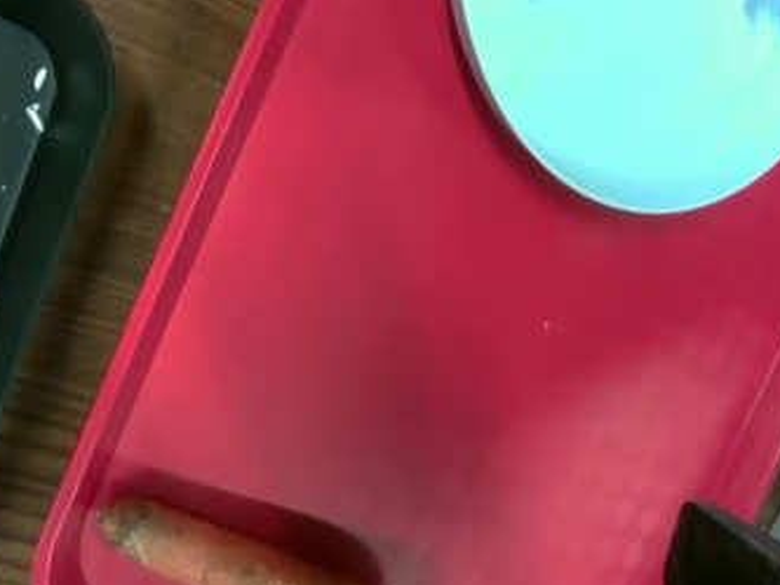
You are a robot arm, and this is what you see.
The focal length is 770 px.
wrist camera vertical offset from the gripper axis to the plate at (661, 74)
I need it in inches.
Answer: 0.6 inches up
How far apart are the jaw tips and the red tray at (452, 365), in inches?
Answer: 7.4 inches
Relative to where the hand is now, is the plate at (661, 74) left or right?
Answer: right
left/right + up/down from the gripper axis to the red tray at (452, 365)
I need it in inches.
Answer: 2.1 inches right; 3.1 inches down
